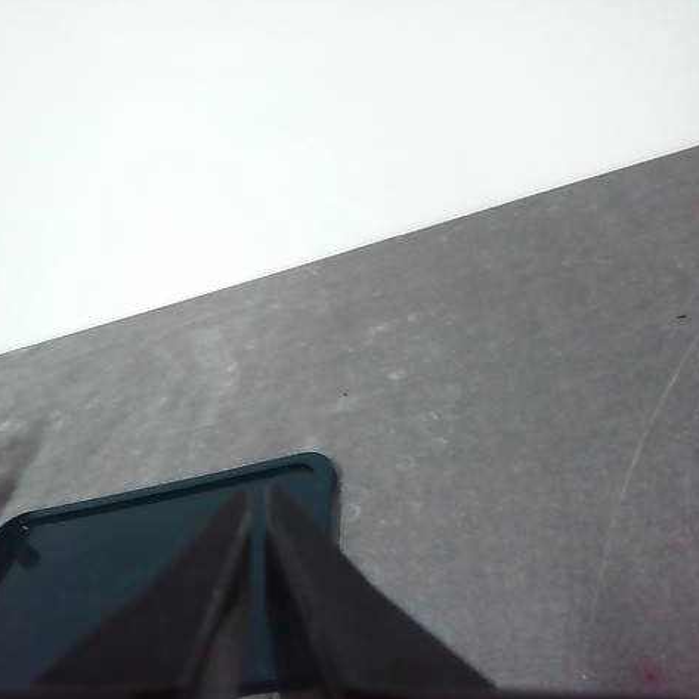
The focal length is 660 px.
To aim at the dark tray at (87,574), where should the TCP go, across and up or down? Use centimeters. Leave out the unit. Positive means left and up.
(+10.8, -22.0)
Along the gripper's forward direction, how far do the fingertips have left to the dark tray at (87,574)? Use centimeters. Leave out the unit.
24.6
